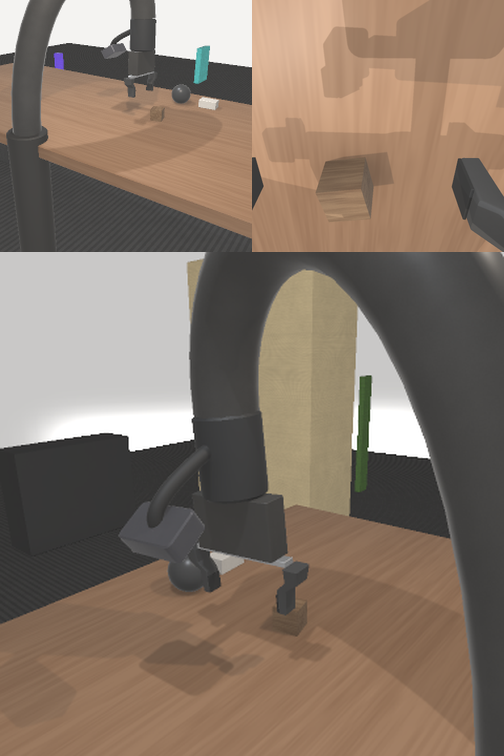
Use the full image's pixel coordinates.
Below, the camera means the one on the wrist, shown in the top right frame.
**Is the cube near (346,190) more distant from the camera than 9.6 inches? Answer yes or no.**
No.

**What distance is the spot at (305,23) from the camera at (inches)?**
5.6 inches, roughly.

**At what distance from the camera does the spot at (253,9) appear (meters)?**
0.140 meters or so.

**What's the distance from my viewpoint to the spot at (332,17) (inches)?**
I'd estimate 5.5 inches.

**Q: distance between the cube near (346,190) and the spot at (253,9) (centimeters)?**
Best guess: 11.5 centimeters.

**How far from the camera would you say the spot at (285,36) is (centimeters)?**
14.7 centimeters, roughly.

